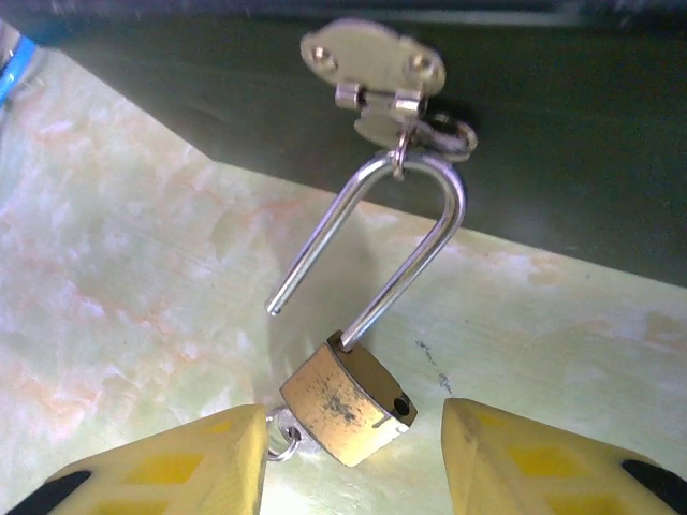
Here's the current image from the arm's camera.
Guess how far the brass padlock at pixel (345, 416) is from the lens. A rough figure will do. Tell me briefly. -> 4 inches or so.
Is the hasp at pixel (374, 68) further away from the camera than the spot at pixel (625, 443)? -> No.
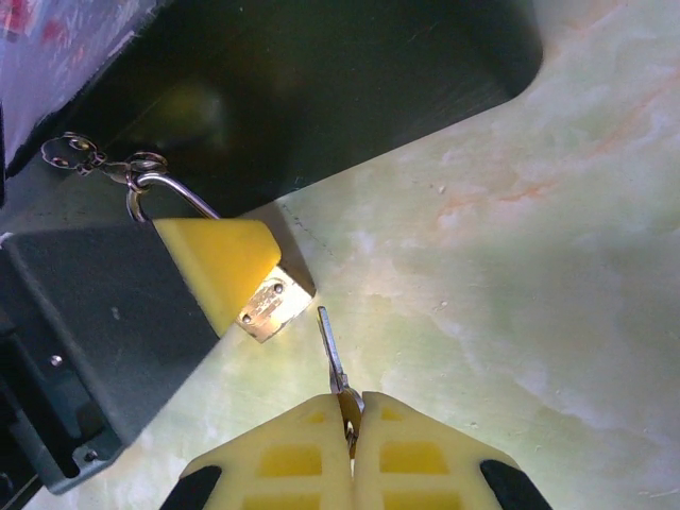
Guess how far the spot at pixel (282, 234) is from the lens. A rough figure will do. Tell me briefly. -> 7 inches or so.
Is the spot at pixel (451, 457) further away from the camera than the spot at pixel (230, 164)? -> No.
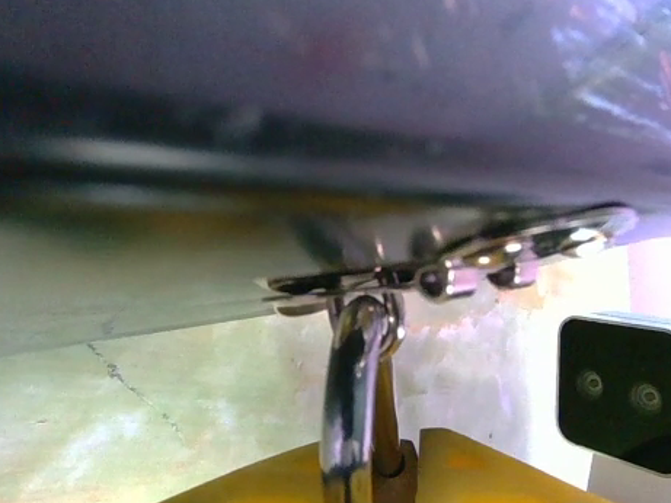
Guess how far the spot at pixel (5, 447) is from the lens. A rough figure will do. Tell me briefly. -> 5 inches or so.
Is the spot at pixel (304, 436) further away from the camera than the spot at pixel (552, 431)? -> No.
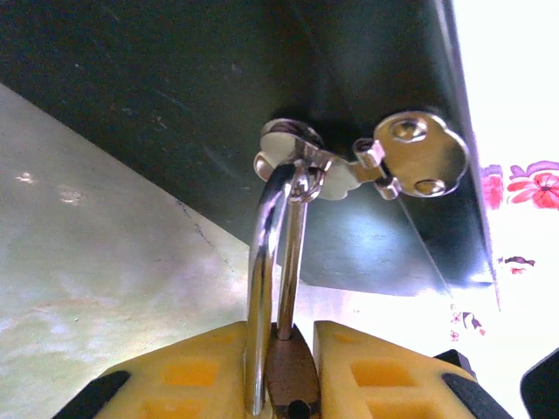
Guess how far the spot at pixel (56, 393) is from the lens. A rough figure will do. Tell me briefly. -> 3 inches or so.
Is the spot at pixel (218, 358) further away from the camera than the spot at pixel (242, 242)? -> No.
